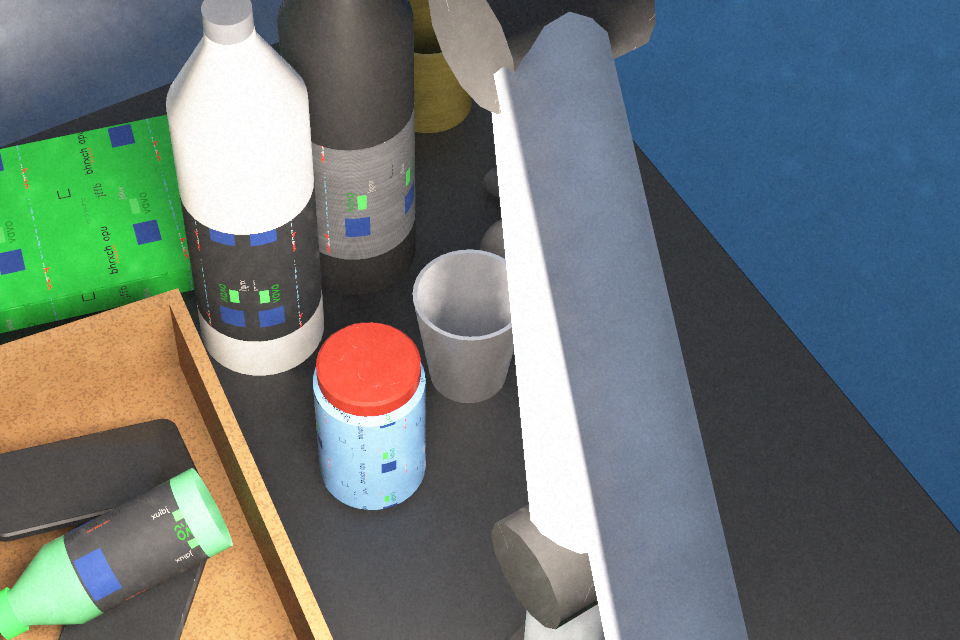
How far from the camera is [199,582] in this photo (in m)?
1.252

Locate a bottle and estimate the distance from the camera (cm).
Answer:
[247, 195], 120.3 cm

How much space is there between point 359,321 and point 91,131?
0.863ft

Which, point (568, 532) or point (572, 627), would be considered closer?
point (568, 532)

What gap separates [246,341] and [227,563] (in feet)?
0.519

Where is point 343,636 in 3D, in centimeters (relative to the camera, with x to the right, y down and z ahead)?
(-8.7, 20.3, 123.4)

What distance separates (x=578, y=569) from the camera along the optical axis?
1.027m

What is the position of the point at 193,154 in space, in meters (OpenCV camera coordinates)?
(-0.176, -0.102, 1.184)

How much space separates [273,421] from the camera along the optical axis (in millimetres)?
1333

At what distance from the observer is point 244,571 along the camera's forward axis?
1257mm

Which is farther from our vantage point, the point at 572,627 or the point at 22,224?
the point at 22,224

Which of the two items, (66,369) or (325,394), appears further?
(66,369)

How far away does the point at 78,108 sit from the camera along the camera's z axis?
5.933ft

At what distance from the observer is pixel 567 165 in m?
0.751

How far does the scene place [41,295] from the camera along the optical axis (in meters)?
1.364

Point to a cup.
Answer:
[467, 310]

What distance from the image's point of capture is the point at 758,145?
2463mm

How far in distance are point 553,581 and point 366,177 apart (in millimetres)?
385

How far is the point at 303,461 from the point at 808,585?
13.71 inches
